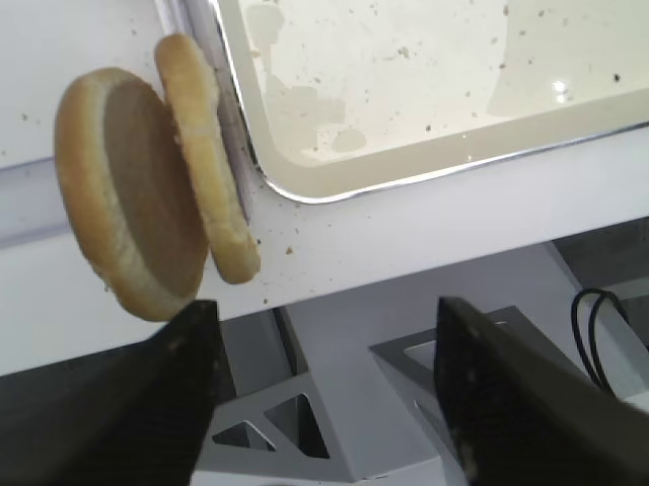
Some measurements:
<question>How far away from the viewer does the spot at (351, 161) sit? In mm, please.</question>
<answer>232 millimetres.</answer>
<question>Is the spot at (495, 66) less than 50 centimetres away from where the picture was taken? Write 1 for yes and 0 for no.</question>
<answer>1</answer>
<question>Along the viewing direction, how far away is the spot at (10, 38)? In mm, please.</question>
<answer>197 millimetres.</answer>
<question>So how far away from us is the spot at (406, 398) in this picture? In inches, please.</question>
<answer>17.5 inches.</answer>
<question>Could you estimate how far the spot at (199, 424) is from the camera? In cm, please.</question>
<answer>10.5 centimetres.</answer>
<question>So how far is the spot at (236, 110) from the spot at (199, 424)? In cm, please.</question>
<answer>13.9 centimetres.</answer>
